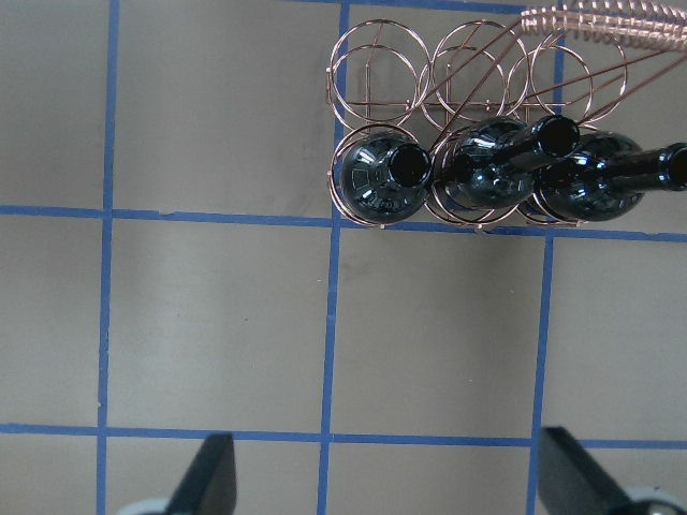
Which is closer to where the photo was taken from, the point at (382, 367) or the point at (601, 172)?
The nearer to the camera, of the point at (382, 367) and the point at (601, 172), is the point at (601, 172).
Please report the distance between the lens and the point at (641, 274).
The distance from the camera to the point at (641, 274) is 55.8 cm.
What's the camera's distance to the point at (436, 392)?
The point at (436, 392) sits 55.6 cm from the camera.
